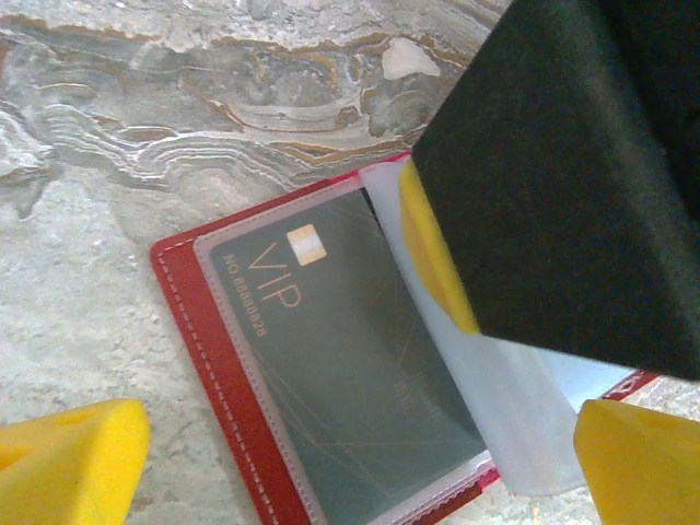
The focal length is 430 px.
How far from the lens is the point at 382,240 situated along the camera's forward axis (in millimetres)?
139

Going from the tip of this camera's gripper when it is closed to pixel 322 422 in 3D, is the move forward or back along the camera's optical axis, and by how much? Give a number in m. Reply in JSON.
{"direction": "forward", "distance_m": 0.031}

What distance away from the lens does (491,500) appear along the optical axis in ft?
0.42

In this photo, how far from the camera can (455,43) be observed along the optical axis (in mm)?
162

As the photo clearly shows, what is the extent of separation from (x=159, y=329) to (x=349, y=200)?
70mm

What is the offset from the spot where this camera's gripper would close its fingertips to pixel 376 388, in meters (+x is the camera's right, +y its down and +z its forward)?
(0.005, 0.003, 0.035)

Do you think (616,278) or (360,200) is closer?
(616,278)

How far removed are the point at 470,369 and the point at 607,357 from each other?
6.6 cm

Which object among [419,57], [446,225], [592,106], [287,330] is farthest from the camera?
[419,57]

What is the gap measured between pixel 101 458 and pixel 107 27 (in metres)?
0.14

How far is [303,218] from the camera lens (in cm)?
13.7

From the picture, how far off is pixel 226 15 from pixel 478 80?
0.400ft

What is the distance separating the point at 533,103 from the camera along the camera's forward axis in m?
0.06

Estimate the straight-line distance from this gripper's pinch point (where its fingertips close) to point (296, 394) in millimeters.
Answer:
37

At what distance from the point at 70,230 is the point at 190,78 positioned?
62mm

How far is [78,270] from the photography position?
124mm

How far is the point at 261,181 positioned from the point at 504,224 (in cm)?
9.0

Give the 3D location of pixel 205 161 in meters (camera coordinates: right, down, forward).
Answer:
(-0.048, -0.033, 0.137)

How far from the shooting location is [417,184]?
8.1cm

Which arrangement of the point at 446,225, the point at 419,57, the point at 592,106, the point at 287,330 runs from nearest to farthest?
the point at 592,106
the point at 446,225
the point at 287,330
the point at 419,57

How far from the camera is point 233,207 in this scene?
0.442 ft

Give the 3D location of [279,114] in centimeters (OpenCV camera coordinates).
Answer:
(-2.6, -5.0, 14.4)

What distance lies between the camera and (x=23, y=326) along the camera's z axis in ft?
0.39

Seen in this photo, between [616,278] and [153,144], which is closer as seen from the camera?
[616,278]

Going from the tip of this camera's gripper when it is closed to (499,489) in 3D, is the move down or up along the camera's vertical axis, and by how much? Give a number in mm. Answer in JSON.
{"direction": "down", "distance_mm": 33}

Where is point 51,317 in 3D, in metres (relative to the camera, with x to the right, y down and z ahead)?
(-0.086, 0.015, 0.120)
